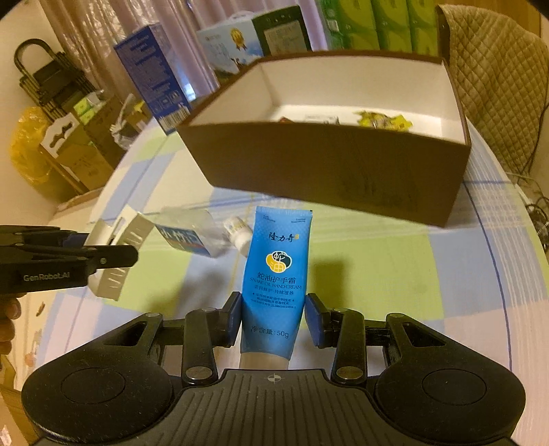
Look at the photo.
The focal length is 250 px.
In three-dimensional space, how far apart are the surface at <181, 106> and the surface at <328, 224>?
[A] 472 mm
[B] 835 mm
[A] 472 mm
Measure how far the surface at <460, 316> and the surface at <484, 262> are from each other.
[A] 18 mm
[B] 70 mm
[C] 36 mm
[B] 70 mm
What's the z-distance of the surface at <412, 431> from the camera?
[A] 70 mm
[B] 35 mm
[C] 100 mm
[D] 49 mm
[B] 35 mm
I'd like the distance from the camera to the surface at <181, 106>.
[A] 190 mm
[B] 883 mm
[C] 529 mm
[D] 317 mm
[C] 529 mm
depth of the surface at <484, 262>
[A] 97 mm
[B] 208 mm
[C] 46 mm
[B] 208 mm
